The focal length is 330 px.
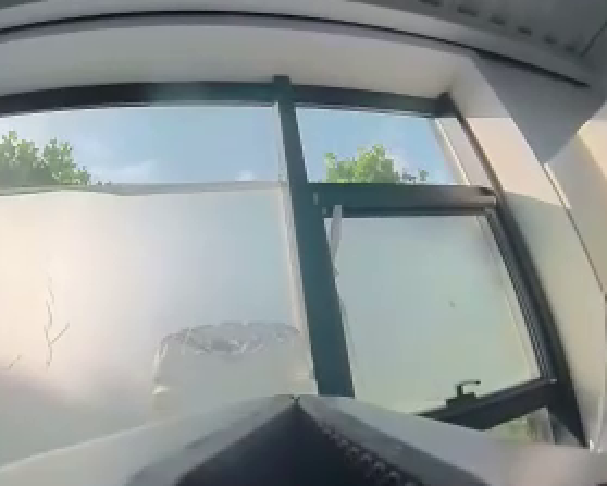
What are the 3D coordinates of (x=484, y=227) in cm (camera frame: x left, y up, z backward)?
(-77.4, 6.4, -131.4)

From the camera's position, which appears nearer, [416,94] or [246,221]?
[246,221]

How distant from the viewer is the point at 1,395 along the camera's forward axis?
2.388 feet

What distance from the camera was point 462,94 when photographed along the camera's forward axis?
5.019 ft

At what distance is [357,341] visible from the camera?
100.1 cm

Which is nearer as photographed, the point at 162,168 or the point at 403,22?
the point at 162,168

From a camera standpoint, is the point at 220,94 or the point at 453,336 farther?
the point at 220,94

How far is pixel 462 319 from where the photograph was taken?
1.101 meters

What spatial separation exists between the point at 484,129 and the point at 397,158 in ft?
1.463

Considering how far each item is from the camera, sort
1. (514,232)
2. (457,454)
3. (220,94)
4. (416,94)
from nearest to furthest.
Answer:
(457,454) < (514,232) < (220,94) < (416,94)

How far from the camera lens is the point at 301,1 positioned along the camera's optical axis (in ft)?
4.031

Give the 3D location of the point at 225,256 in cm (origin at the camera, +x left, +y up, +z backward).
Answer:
(26.4, -4.4, -108.3)

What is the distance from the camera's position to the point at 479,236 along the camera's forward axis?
1.288 metres

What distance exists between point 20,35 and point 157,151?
2.831ft

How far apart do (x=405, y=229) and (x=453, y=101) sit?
90.1 cm

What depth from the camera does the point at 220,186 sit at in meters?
1.210

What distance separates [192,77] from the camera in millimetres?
1383

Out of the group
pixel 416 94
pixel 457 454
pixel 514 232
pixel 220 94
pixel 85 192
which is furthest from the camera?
pixel 416 94

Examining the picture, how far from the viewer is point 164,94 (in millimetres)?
1368

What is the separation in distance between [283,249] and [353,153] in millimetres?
608

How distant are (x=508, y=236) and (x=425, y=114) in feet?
2.648

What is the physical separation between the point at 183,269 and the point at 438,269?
0.906 metres

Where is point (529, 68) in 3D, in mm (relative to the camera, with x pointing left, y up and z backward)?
(-1351, 1027, -1607)
